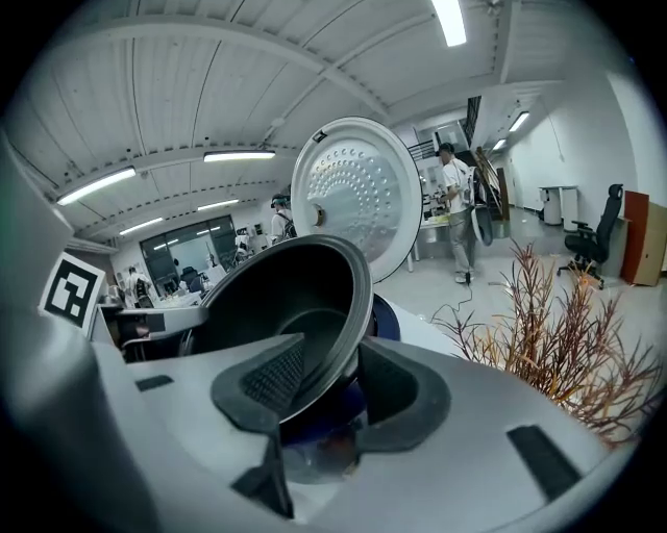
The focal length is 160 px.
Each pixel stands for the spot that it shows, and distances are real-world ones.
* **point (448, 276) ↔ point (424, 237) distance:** 0.96 metres.
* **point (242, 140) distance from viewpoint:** 2.01 metres.
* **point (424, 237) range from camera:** 2.63 metres.
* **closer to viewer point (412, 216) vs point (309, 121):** Point (412, 216).
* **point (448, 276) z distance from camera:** 1.92 metres.
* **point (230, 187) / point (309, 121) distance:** 2.84 metres.
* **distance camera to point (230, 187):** 3.62 metres.
